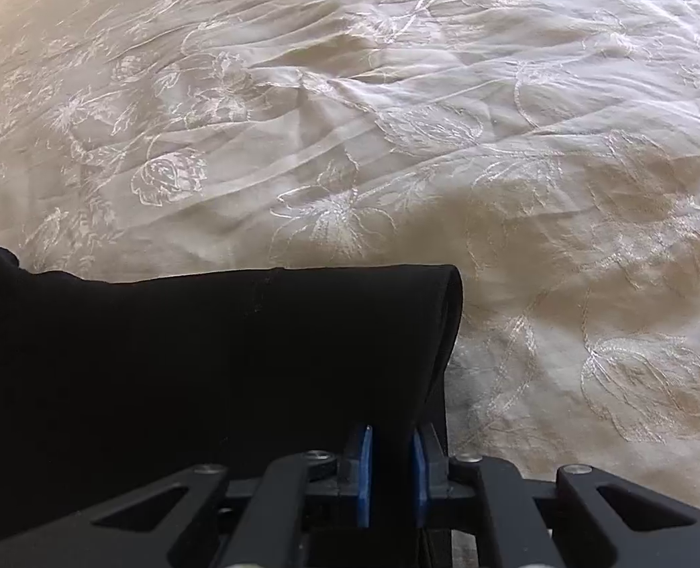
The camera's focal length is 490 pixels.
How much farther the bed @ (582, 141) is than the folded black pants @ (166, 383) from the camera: 2.7 inches.
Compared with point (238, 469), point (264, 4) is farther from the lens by 10.4 inches.
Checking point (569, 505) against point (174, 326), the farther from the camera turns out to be point (174, 326).
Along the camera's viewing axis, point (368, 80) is 12.3 inches out.
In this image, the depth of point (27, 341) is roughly 7.5 inches.
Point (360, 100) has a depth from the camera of 11.7 inches.
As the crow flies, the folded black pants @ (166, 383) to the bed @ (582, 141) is 8.9 inches.
